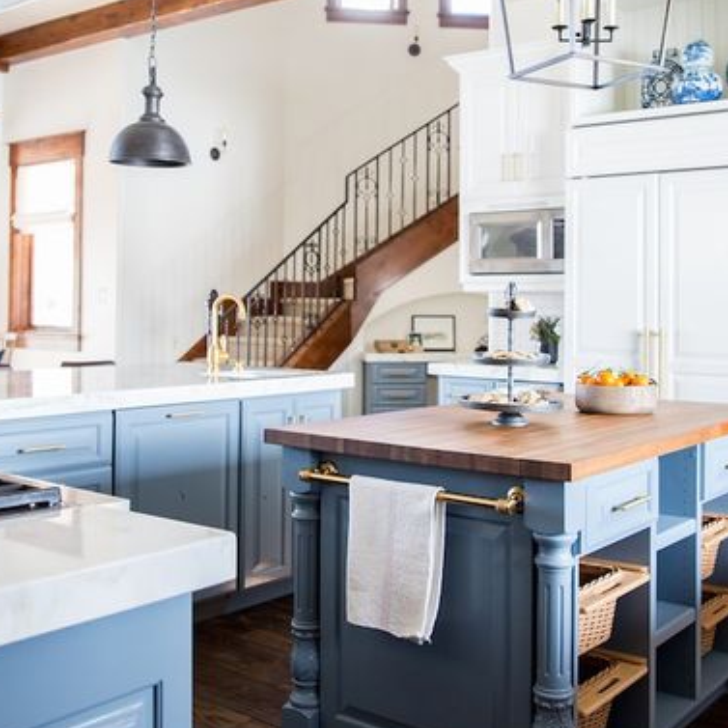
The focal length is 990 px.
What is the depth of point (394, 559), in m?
2.29
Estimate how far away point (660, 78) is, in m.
4.84
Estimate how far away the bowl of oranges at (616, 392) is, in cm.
299.4
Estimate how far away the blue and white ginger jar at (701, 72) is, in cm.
468.8
